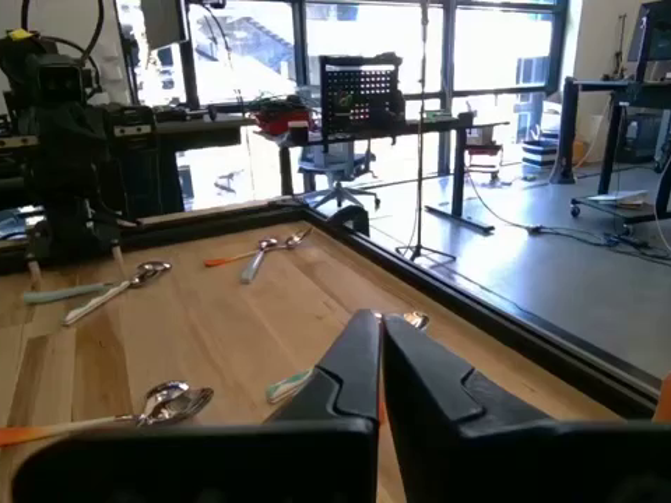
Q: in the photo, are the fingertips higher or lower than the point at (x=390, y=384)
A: higher
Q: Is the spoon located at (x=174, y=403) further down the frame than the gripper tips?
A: yes
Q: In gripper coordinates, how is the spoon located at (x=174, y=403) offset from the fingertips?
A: left 14.7 cm; down 18.3 cm; forward 19.9 cm
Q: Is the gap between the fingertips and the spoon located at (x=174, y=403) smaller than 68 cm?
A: yes
